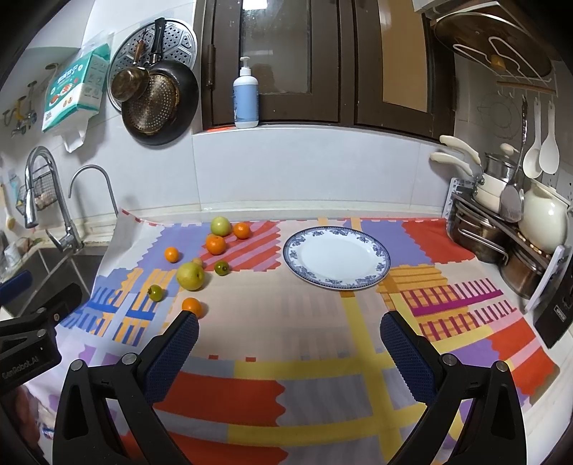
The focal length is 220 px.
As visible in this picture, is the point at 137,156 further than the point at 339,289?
Yes

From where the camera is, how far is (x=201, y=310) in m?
0.300

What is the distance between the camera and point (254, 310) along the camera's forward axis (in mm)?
322

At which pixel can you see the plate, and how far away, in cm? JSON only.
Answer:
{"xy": [336, 263], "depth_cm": 42.1}

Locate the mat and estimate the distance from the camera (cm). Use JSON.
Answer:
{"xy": [322, 357], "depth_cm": 25.1}

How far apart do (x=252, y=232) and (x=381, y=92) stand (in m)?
0.516

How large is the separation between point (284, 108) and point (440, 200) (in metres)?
0.523

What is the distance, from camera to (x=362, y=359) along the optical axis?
0.244 meters

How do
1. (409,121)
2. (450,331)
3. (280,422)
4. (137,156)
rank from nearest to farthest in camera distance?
(280,422) → (450,331) → (137,156) → (409,121)

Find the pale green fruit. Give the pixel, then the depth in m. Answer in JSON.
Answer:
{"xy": [220, 226], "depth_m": 0.495}

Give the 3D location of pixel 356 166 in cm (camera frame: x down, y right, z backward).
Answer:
(-19.7, 16.4, -50.5)

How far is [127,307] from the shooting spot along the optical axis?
30.3 centimetres

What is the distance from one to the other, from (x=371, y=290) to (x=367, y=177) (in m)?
0.308

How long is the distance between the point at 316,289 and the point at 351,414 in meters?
0.212

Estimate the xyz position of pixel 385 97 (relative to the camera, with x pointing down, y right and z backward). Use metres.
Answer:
(-0.408, 0.262, -0.460)

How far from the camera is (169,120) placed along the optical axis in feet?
1.259

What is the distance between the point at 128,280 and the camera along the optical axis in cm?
36.0

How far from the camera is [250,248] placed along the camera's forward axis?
469mm

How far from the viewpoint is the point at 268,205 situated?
21.65 inches

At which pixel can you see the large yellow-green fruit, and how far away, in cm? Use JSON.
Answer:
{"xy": [190, 276], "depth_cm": 33.2}

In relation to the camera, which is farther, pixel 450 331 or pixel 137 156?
pixel 137 156
